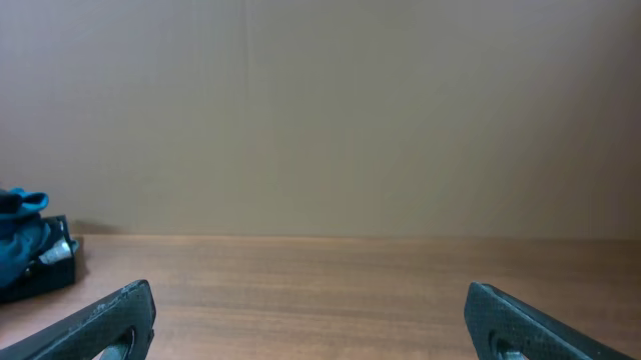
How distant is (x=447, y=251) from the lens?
573 millimetres

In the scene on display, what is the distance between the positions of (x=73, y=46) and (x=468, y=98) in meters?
0.727

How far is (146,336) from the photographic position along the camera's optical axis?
90 millimetres

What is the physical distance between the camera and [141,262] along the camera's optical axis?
59.6 cm

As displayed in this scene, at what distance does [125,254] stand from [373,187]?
0.498 metres

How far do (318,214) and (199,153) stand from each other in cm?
26.5

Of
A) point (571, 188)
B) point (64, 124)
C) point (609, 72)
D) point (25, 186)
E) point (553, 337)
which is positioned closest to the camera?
point (553, 337)

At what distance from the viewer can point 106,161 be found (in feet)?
2.218

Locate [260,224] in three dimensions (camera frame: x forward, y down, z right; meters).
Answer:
(0.672, 0.094, -0.117)

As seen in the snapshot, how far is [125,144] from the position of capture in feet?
2.157

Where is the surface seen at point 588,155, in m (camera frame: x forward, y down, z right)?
(0.545, -0.040, 0.459)

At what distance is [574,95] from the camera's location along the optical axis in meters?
0.520

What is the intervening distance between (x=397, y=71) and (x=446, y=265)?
0.333 metres

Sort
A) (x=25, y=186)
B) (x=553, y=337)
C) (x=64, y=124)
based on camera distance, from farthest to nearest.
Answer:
1. (x=25, y=186)
2. (x=64, y=124)
3. (x=553, y=337)

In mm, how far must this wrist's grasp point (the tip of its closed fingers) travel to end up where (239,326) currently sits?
374

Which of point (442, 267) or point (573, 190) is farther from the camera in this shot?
point (573, 190)

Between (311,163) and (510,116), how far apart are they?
0.351 meters

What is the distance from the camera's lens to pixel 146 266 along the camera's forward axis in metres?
0.583

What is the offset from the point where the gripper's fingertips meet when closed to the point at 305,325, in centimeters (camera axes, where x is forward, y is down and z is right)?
(32.0, 15.3, -1.4)

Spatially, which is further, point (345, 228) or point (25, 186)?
point (25, 186)

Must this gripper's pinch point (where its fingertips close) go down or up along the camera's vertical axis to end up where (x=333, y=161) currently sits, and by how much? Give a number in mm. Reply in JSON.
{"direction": "up", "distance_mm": 68}

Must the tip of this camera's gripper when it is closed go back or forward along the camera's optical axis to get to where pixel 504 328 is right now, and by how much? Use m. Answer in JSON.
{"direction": "back", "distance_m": 0.017}

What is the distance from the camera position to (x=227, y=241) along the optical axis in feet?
2.176

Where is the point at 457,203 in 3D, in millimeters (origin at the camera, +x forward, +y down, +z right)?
(602, 45, 260)

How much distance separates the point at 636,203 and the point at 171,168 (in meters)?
0.857

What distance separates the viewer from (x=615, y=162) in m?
0.542

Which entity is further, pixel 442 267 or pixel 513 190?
pixel 513 190
